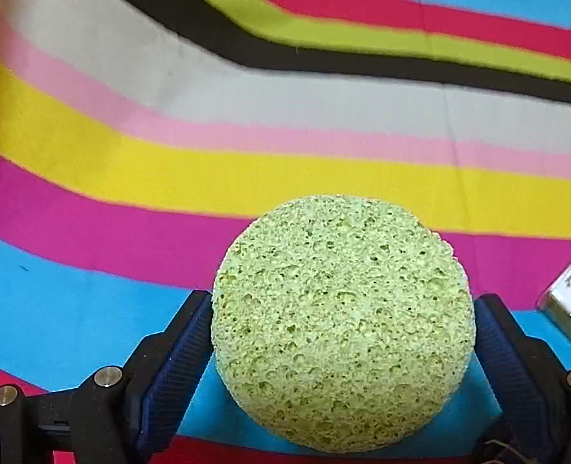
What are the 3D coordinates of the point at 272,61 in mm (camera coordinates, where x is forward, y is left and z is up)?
(275, 12, 124)

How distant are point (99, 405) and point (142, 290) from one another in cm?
10.8

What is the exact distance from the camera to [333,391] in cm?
9.8

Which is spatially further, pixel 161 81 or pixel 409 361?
pixel 161 81

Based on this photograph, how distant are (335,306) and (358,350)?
0.045 feet

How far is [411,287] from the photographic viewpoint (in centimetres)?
10.7

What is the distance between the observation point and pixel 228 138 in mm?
229

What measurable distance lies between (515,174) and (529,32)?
0.221 metres

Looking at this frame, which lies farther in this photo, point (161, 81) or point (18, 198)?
point (161, 81)

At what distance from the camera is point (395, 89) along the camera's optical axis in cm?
25.2

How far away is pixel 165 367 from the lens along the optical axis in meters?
0.086

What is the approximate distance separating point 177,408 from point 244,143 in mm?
165

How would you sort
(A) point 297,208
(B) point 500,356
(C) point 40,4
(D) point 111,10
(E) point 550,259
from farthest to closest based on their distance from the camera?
(D) point 111,10 → (C) point 40,4 → (E) point 550,259 → (A) point 297,208 → (B) point 500,356

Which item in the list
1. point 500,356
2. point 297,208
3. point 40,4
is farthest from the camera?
point 40,4

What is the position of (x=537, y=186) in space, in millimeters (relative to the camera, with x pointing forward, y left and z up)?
(194, -143, 23)

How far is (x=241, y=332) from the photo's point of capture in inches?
4.24

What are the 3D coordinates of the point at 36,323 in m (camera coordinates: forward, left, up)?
(0.166, 0.124, -0.048)

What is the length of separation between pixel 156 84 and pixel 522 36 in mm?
331

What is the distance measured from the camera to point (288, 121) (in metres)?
0.235

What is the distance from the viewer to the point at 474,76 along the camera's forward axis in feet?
0.856

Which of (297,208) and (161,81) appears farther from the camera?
(161,81)

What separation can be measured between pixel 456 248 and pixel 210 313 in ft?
0.393

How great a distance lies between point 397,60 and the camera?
27.5cm
